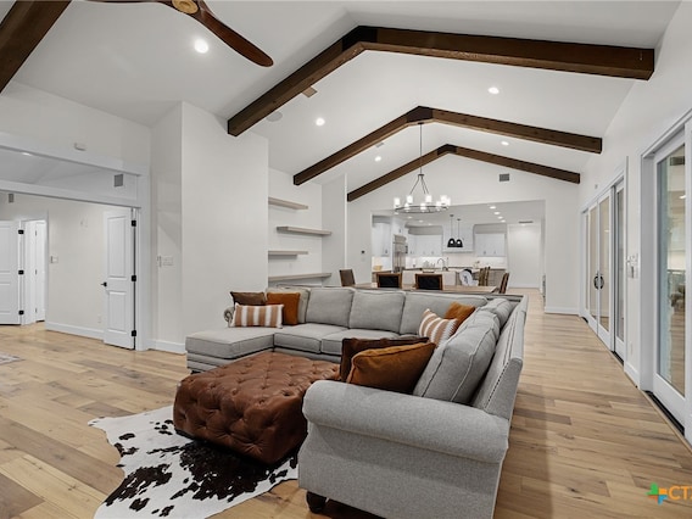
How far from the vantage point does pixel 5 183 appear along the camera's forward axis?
3966 millimetres

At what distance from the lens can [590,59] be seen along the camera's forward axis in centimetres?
333

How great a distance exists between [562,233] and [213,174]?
23.2 ft

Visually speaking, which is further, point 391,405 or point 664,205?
point 664,205

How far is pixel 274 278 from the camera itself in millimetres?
7034

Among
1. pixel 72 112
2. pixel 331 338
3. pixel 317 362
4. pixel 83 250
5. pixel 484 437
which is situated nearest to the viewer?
pixel 484 437

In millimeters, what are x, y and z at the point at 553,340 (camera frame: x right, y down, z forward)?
(3125, 1215, 5402)

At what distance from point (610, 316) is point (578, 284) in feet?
10.3

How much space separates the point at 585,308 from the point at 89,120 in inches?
340

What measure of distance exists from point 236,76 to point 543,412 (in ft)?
16.0

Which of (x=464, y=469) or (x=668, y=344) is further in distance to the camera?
(x=668, y=344)

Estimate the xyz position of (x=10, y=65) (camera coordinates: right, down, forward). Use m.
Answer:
(-3.10, -1.80, 3.54)

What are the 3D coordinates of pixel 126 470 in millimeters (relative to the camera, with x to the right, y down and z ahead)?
(-1295, 1250, 2234)

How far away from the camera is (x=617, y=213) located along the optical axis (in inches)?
179

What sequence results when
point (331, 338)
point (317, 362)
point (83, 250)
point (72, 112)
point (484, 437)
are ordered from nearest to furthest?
point (484, 437)
point (317, 362)
point (331, 338)
point (72, 112)
point (83, 250)

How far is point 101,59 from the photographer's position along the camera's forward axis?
3960 millimetres

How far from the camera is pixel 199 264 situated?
5075 mm

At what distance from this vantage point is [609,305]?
4905 mm

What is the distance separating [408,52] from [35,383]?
17.1ft

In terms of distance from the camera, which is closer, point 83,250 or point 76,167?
point 76,167

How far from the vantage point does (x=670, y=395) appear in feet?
9.32

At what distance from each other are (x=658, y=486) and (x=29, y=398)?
15.7 feet

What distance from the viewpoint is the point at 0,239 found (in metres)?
7.22
